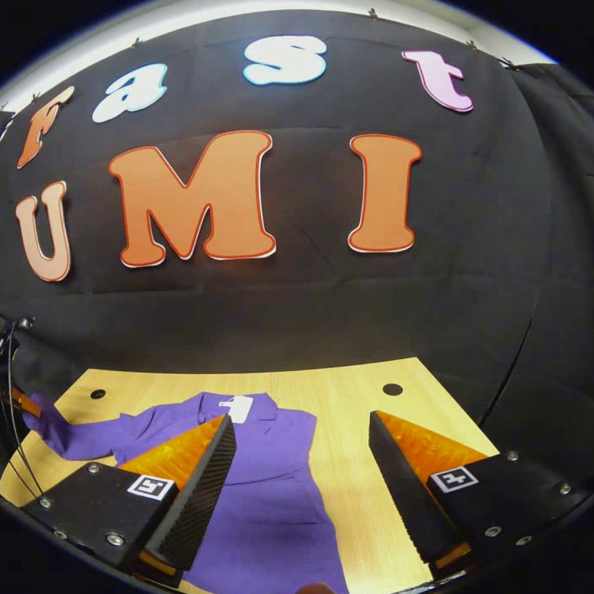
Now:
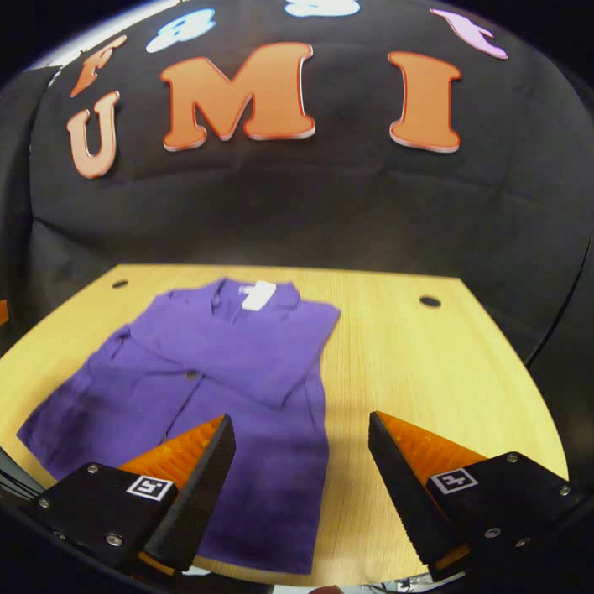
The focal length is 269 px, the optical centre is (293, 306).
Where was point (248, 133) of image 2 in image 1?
[208, 253]
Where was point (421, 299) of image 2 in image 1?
[384, 388]
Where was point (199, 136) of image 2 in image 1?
[157, 254]
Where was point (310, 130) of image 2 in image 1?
[271, 250]
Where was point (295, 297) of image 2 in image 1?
[273, 407]
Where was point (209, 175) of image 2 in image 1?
[172, 294]
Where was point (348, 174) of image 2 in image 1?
[308, 287]
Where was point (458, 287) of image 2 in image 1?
[416, 367]
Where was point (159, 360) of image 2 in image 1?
hidden
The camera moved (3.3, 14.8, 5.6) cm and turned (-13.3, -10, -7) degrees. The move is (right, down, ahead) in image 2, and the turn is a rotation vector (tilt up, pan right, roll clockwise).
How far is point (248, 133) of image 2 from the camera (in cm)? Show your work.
In image 1: (208, 253)
Lens distortion: too large to triangulate
Depth ≈ 44.9 cm
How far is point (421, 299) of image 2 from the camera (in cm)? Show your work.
In image 1: (384, 388)
Lens distortion: too large to triangulate
Depth ≈ 58.8 cm
